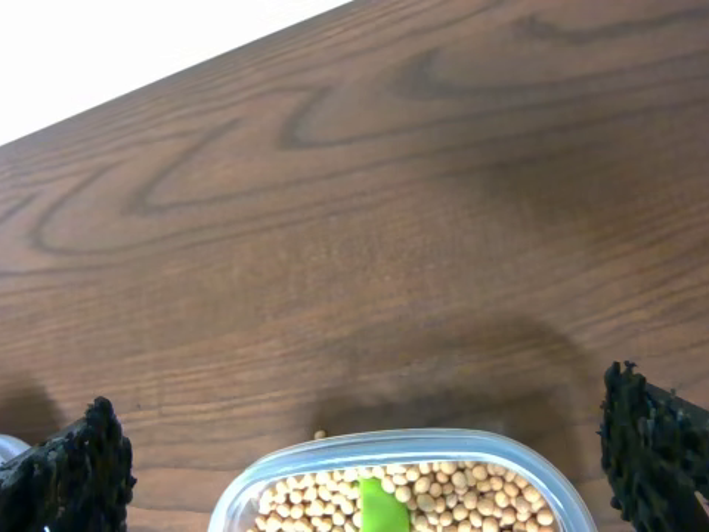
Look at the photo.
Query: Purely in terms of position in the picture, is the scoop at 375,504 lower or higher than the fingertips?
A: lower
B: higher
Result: A
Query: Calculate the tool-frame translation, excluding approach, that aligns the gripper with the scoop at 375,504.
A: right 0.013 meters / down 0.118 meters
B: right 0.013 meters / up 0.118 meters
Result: A
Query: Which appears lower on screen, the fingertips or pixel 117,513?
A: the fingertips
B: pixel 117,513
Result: B
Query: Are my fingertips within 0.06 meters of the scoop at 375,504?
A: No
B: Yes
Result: A
